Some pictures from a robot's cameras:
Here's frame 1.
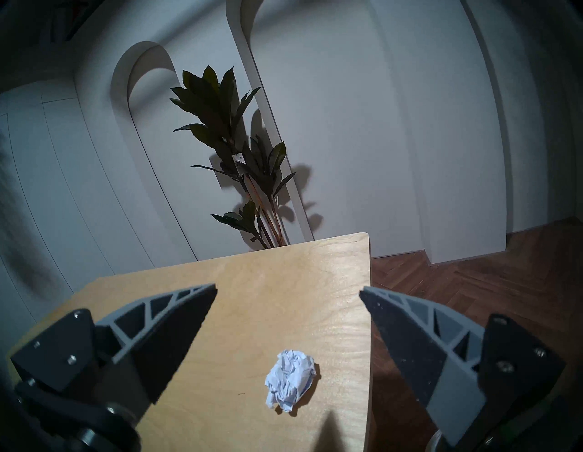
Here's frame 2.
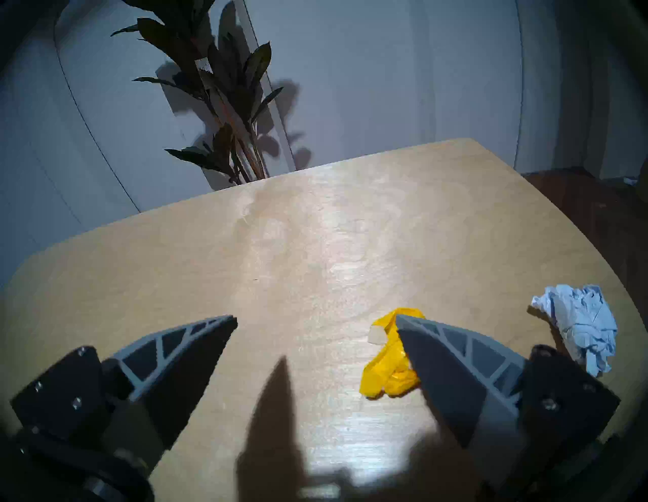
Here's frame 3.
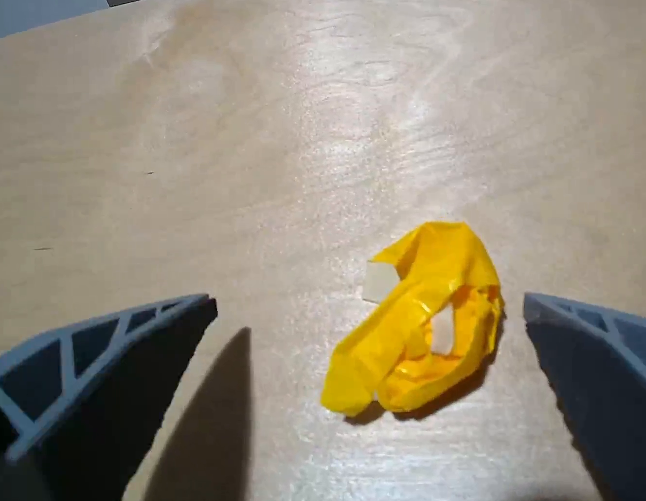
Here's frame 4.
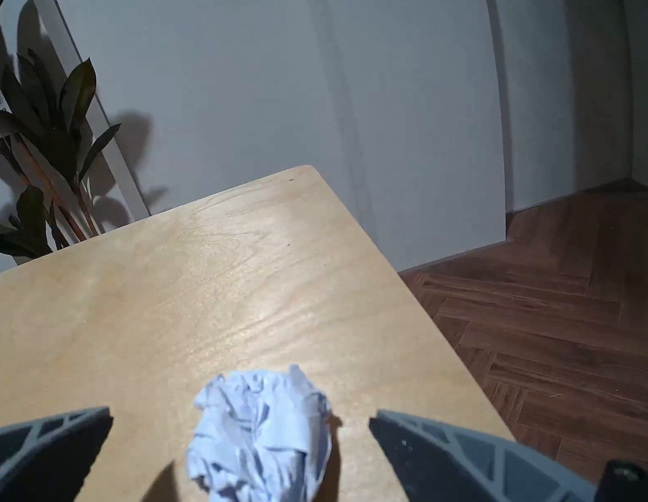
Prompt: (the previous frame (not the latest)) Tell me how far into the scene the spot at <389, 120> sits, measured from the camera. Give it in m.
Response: Estimated at 0.19 metres.

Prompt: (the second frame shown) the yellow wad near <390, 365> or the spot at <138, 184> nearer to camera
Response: The closer one is the yellow wad near <390, 365>.

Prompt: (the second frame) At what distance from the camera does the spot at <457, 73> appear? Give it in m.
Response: Maybe 1.01 metres.

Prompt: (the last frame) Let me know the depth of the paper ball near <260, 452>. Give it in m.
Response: 0.10 metres, roughly.

